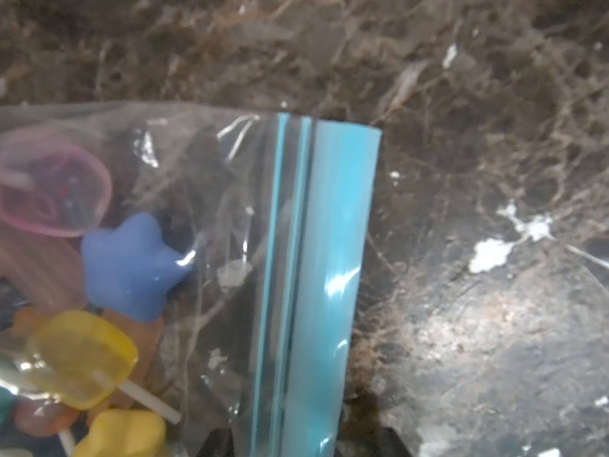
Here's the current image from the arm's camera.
Ignoring sideways offset, the ziploc bag @ (x=155, y=241) is ahead of the fingertips along the approach axis by 0.015 meters.
Centering the claw on the ziploc bag @ (x=155, y=241) means moving it 0.035 meters to the left and 0.051 meters up.
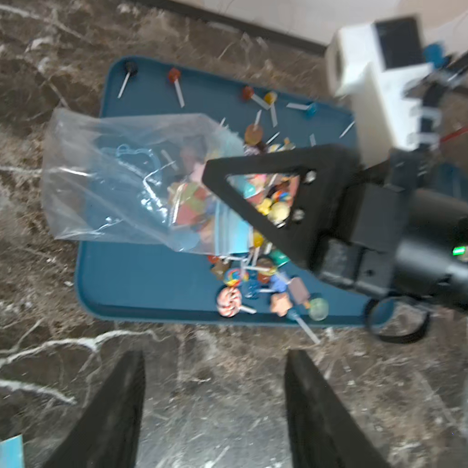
Ignoring sideways offset, the blue tray @ (x=134, y=282) is ahead of the fingertips along the approach axis by 0.175 meters.
